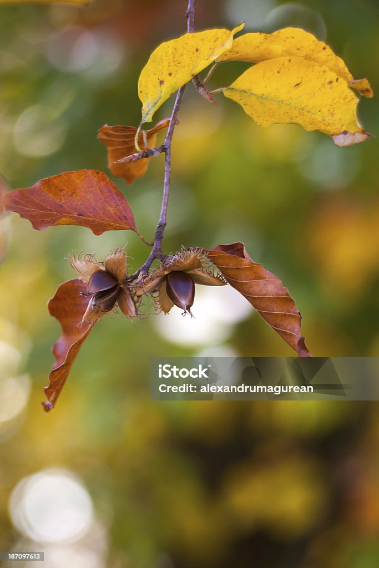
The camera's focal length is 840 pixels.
Operator: What does the dark brown seed at pixel x=181, y=289 measure across (millimetres)? Return JSON.
Robot: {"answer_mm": 9}
Operator: How wide do my fingers need to spread to hold the thin twig at pixel x=141, y=155 (millimetres)? Return JSON.
Robot: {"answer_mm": 3}
Operator: What distance separates the dark brown seed at pixel x=181, y=289 from the camera (millimetres)? Return JSON.
Robot: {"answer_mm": 279}
Operator: Please report the distance between the lens and the brown leaf at pixel x=70, y=334. Give it in millimetres. Return JSON.
Robot: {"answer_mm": 318}
Operator: What's the biggest dimension of the dark brown seed at pixel x=181, y=289 (millimetres)? Return JSON.
Robot: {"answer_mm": 15}
